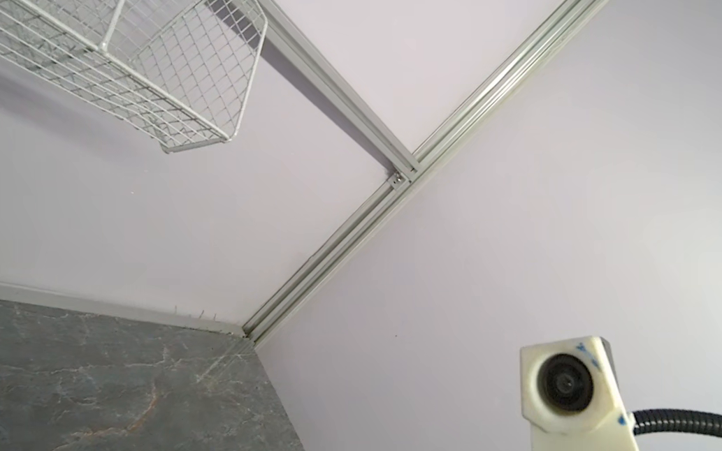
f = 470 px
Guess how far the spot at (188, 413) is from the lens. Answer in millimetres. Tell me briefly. 617 millimetres from the camera.
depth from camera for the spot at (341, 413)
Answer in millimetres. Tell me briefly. About 755 millimetres.
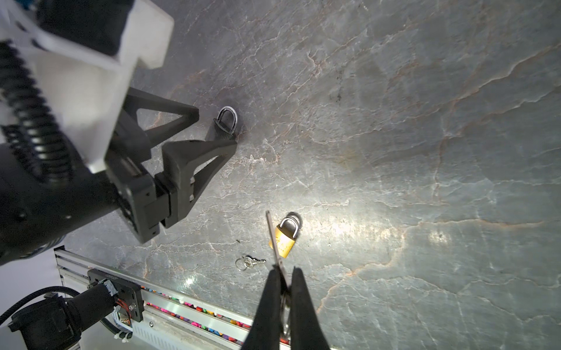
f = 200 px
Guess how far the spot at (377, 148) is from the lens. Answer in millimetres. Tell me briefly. 166 millimetres from the camera.
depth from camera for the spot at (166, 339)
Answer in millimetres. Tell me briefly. About 361 millimetres.
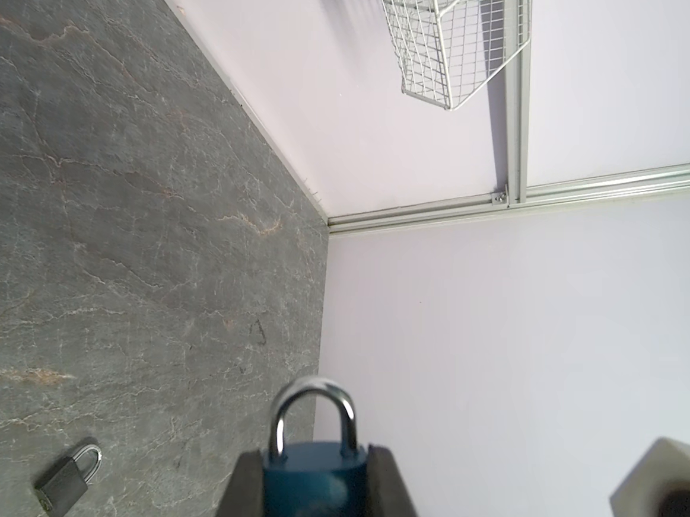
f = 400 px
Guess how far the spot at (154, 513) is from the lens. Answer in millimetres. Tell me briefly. 383 millimetres from the camera.
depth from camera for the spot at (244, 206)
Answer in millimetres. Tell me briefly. About 578 millimetres.
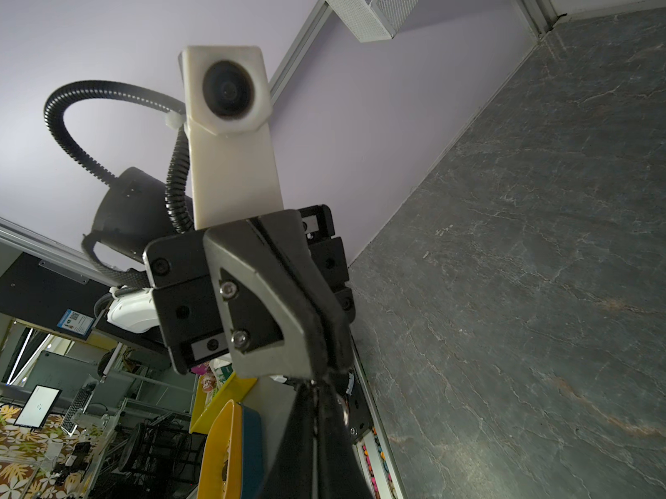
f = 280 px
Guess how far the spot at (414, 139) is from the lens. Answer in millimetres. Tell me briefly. 672 millimetres from the camera.
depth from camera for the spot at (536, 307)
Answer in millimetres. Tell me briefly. About 388 millimetres.
